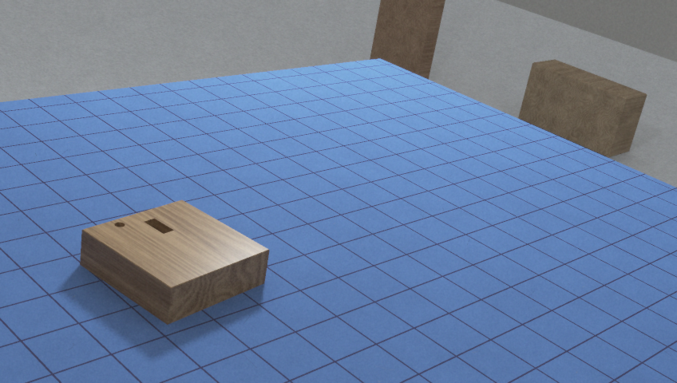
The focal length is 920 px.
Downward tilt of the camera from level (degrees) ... 24
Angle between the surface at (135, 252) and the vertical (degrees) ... 90
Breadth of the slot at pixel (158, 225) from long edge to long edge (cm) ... 1
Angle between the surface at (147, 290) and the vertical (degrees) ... 0
